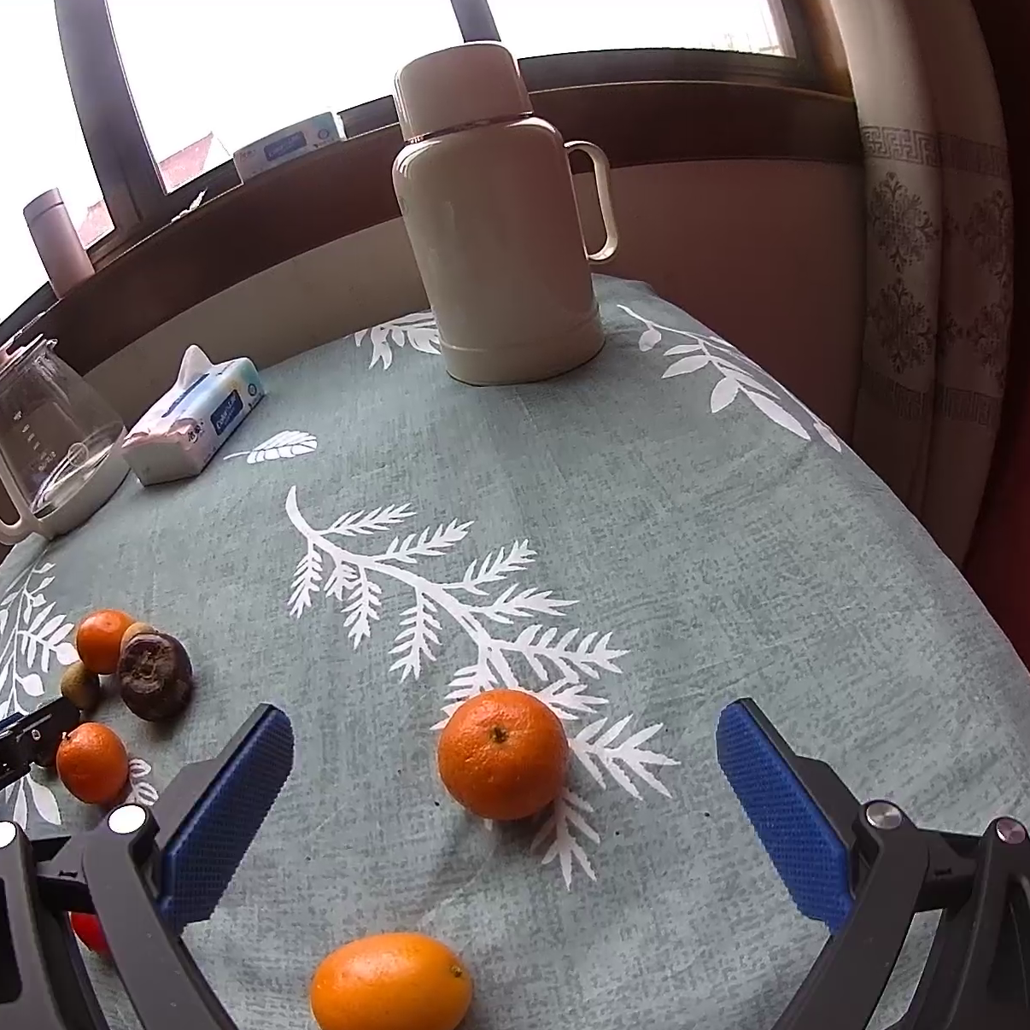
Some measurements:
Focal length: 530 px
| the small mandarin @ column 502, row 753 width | 3.9 centimeters |
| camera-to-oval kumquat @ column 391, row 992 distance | 9.4 centimeters |
